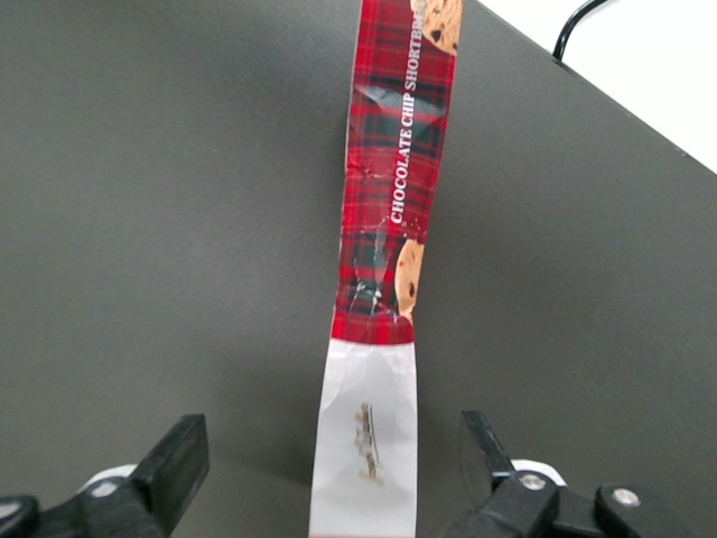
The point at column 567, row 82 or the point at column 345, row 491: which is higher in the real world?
The point at column 345, row 491.
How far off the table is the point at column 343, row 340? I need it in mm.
84 mm.
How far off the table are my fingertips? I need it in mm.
87 mm.
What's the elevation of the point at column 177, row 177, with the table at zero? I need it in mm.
0 mm.
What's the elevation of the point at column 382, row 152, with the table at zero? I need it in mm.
96 mm.
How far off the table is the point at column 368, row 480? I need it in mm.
87 mm.
